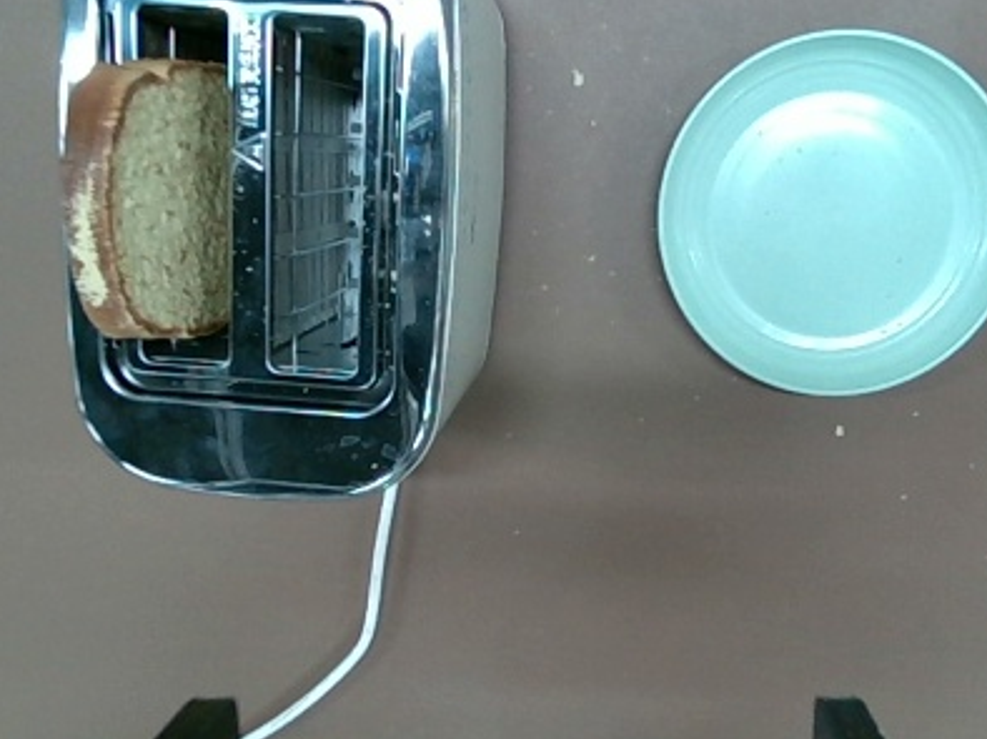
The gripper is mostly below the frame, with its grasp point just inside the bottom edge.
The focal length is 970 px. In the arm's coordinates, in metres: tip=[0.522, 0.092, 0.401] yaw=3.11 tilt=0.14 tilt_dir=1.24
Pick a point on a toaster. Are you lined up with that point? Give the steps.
Toaster: pixel (271, 176)
Going straight down, the gripper lands at: (602, 305)
Gap right in the picture ≈ -0.122 m
Gap up in the picture ≈ 0.083 m
Picture right, in the arm's axes = (cos(yaw), sin(yaw)) = (cos(3.11), sin(3.11)) = (-1.000, 0.032)
Picture up, in the arm's axes = (-sin(yaw), cos(yaw)) = (-0.032, -1.000)
Move = gap right × picture right + gap up × picture up = -0.122 × (-1.000, 0.032) + 0.083 × (-0.032, -1.000) = (0.119, -0.087) m
Target = tip + move = (0.522, 0.092) + (0.119, -0.087) = (0.641, 0.005) m
Length of the move = √(0.119² + (-0.087)²) = 0.147 m
Lined up (within 0.02 m)? 0.147 ≥ 0.02, so no
